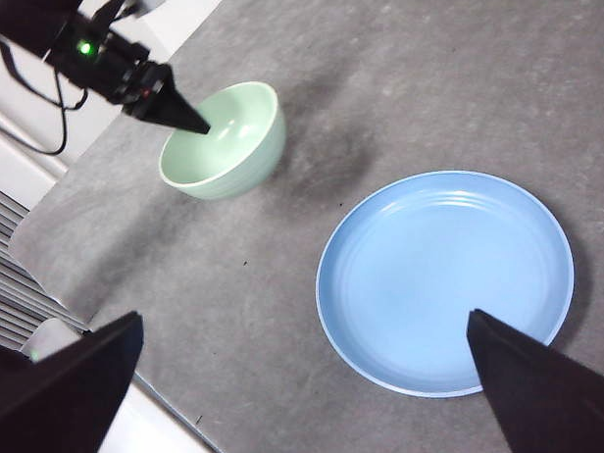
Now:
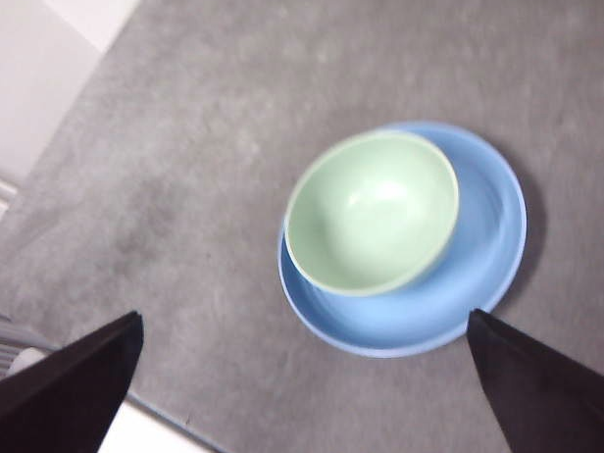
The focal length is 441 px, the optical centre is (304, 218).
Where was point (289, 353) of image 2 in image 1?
[310, 374]
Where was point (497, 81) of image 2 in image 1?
[562, 146]
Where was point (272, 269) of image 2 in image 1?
[305, 287]
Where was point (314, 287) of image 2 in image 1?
[345, 312]
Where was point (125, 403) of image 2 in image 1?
[139, 390]
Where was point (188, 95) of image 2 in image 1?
hidden
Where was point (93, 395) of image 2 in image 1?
on the gripper
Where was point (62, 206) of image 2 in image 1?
[111, 188]
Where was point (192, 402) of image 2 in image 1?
[206, 403]
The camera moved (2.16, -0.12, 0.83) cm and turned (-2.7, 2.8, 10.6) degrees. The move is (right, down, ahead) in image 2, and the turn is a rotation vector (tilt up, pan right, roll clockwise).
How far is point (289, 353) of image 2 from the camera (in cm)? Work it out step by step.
In image 1: (310, 374)
Lens distortion: small
With the camera's turn undone = (310, 374) rotated by (2.7, -2.8, -10.6) degrees = (315, 349)
Parallax in x = 315 − 289 = 26 px
Pixels from centre = 315 − 304 = 11 px
Depth = (focal length × move right − pixels from centre × move ahead) ÷ parallax = (441 × 2.16 − 11 × 0.83) ÷ 26 = (952.56 − 9.13) ÷ 26 = 943.43 ÷ 26 = 36.3 cm
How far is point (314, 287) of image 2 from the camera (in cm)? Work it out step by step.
In image 1: (345, 312)
Lens distortion: small
With the camera's turn undone = (345, 312) rotated by (2.7, -2.8, -10.6) degrees = (338, 283)
Parallax in x = 338 − 314 = 24 px
Pixels from centre = 338 − 304 = 34 px
Depth = (focal length × move right − pixels from centre × move ahead) ÷ parallax = (441 × 2.16 − 34 × 0.83) ÷ 24 = (952.56 − 28.22) ÷ 24 = 924.34 ÷ 24 = 38.5 cm
